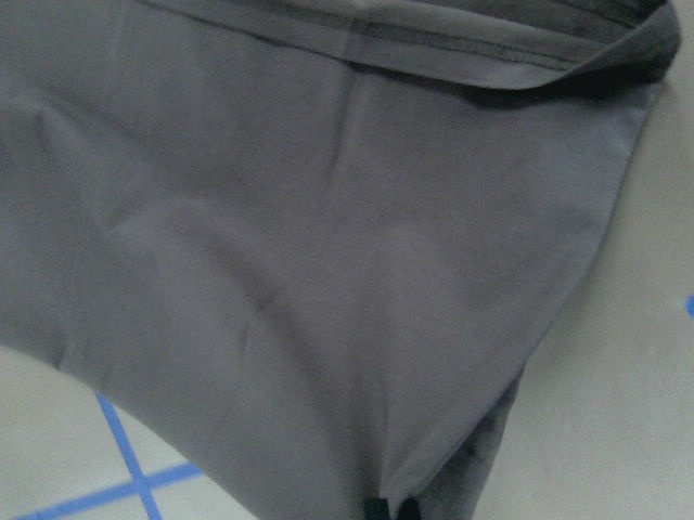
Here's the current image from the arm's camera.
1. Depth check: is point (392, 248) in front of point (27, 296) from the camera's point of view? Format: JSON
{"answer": true}
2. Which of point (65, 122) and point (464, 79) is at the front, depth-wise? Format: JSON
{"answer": "point (464, 79)"}
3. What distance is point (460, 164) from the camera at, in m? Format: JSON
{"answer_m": 0.266}
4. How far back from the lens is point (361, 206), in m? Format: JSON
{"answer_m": 0.278}
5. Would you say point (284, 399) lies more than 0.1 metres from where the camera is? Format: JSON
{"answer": true}
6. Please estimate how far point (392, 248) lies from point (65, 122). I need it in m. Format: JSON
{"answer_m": 0.224}
